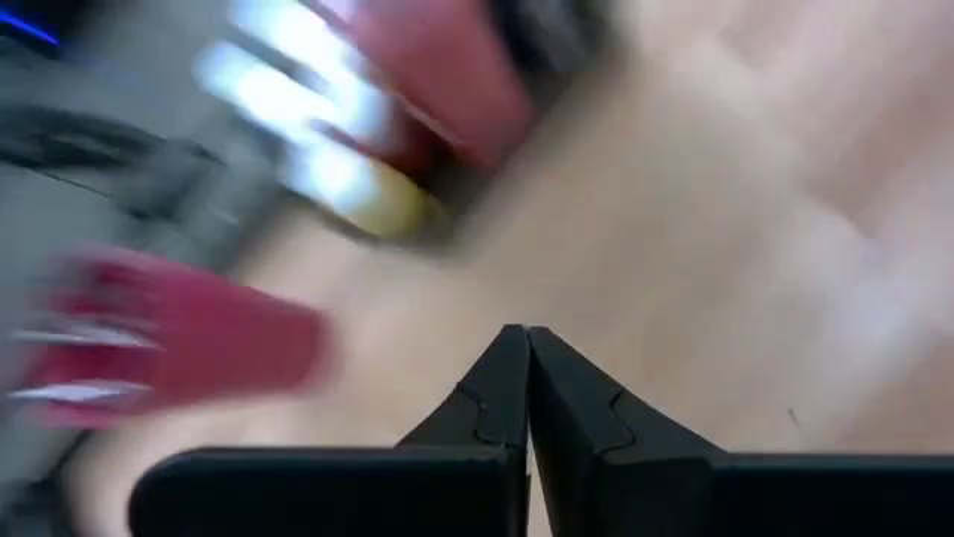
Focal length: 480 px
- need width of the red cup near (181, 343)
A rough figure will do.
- 7 centimeters
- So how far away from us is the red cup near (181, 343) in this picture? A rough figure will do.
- I'd estimate 21 centimeters.
